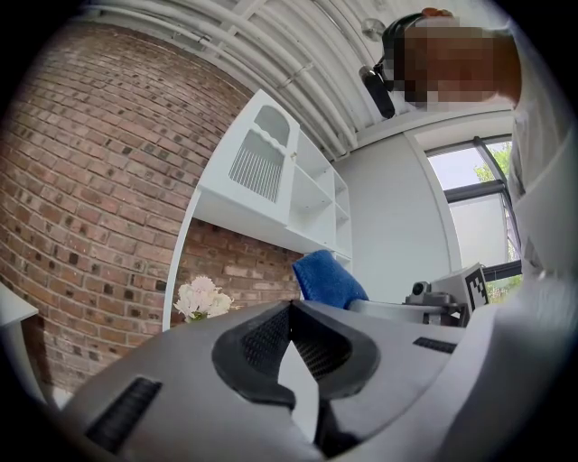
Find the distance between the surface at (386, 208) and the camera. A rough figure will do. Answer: The surface at (386, 208) is at a depth of 114 cm.
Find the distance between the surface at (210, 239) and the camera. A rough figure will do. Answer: The surface at (210, 239) is at a depth of 57 cm.
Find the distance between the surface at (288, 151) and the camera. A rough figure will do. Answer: The surface at (288, 151) is at a depth of 56 cm.
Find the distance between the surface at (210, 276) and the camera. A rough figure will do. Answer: The surface at (210, 276) is at a depth of 54 cm.
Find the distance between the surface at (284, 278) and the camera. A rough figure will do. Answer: The surface at (284, 278) is at a depth of 85 cm.
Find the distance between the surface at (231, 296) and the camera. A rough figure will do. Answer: The surface at (231, 296) is at a depth of 59 cm.
